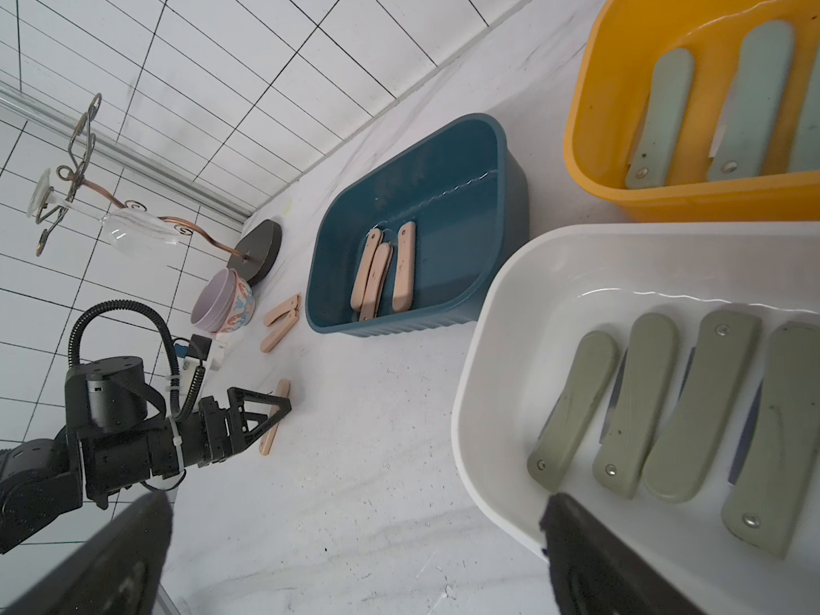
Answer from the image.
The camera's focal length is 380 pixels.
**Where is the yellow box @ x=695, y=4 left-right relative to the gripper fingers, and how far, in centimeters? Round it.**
22 to the right

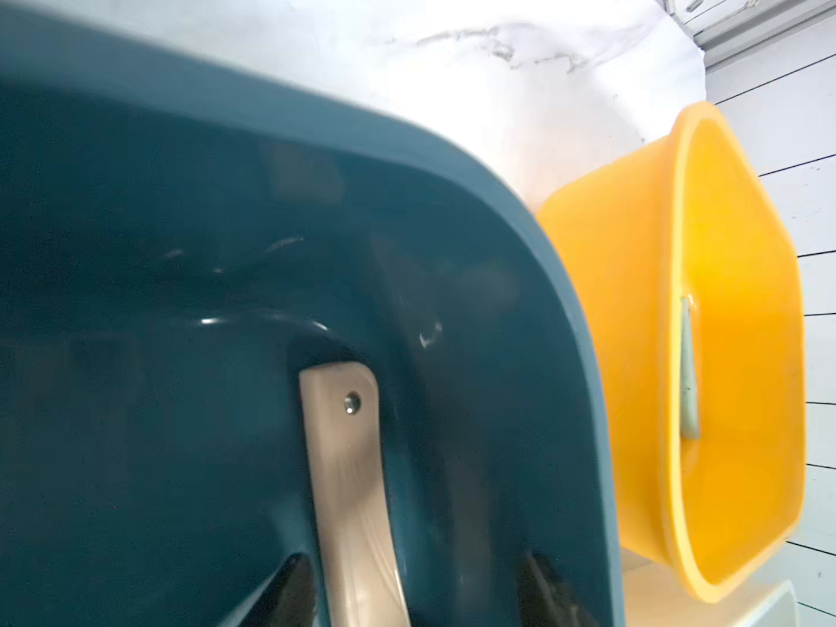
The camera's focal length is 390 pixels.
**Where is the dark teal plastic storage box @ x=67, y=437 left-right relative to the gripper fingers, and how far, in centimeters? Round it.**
7 to the left

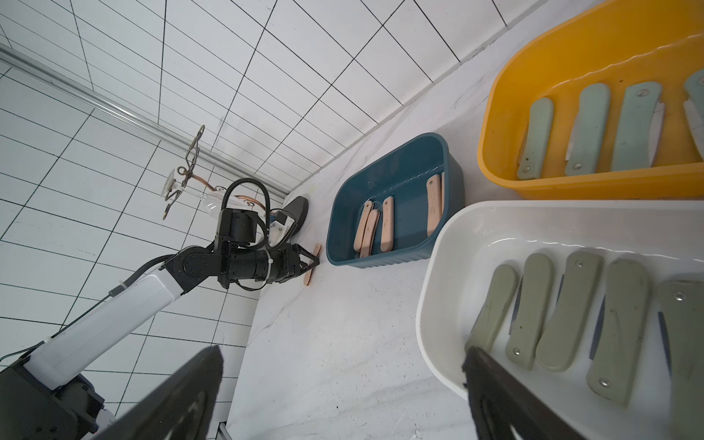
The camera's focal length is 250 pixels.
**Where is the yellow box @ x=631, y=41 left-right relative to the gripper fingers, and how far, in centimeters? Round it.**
27 to the right

